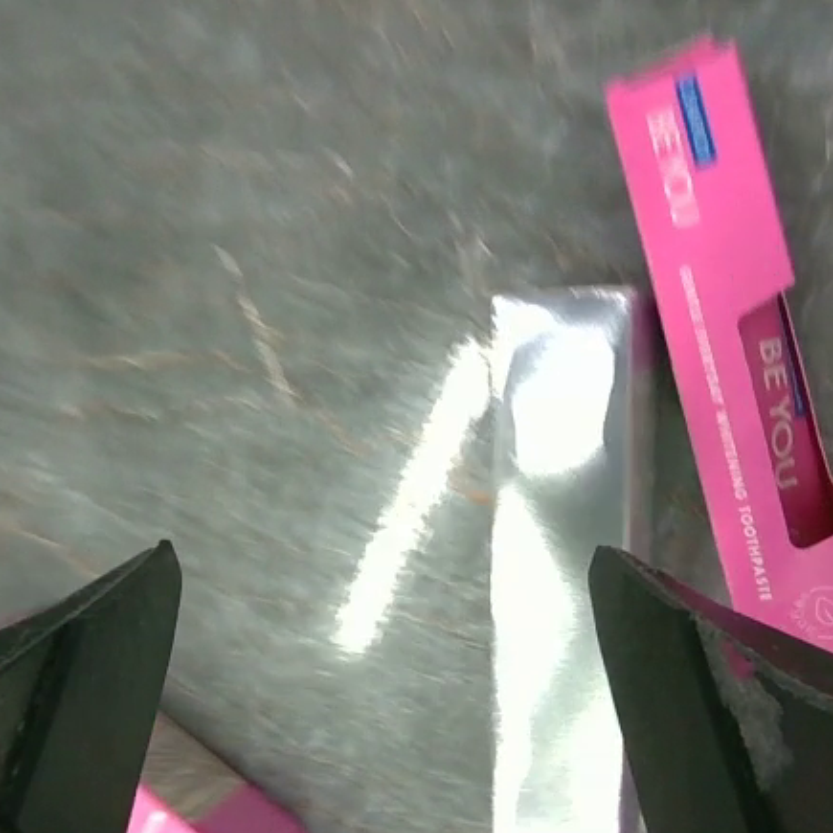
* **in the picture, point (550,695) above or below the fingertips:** below
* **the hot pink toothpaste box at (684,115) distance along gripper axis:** 4 inches
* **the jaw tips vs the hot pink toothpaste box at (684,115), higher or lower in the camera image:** lower
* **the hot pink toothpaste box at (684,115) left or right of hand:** right
